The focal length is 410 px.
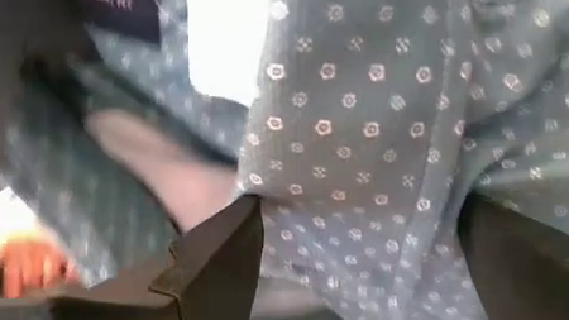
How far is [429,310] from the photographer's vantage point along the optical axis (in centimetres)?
11.9

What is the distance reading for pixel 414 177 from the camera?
0.093m

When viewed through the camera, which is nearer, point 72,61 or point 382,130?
point 382,130

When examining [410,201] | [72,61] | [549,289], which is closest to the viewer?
[549,289]

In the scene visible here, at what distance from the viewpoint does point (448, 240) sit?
0.103 m

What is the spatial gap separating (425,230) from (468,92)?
0.035 meters

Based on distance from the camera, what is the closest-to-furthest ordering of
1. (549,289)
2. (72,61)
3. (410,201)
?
(549,289)
(410,201)
(72,61)

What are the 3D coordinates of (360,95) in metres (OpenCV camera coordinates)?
(0.016, -0.014, 0.084)

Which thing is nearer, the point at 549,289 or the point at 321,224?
the point at 549,289

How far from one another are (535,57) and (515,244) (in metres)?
0.038

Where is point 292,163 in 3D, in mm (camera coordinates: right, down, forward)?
(2, 1, 94)

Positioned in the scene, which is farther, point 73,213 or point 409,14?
point 73,213

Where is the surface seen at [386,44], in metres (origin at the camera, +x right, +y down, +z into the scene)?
(0.021, -0.023, 0.080)

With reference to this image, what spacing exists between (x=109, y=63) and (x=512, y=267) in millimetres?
126

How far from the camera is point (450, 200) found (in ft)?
0.314

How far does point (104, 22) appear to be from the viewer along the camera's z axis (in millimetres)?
132

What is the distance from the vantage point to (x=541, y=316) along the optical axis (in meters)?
0.069

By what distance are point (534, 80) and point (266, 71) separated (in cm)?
5.6

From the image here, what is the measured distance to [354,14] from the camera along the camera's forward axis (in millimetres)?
78

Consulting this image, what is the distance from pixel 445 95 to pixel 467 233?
37mm

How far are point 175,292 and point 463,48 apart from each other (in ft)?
0.226

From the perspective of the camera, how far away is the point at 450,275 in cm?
10.8

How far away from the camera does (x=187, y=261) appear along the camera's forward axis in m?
0.069
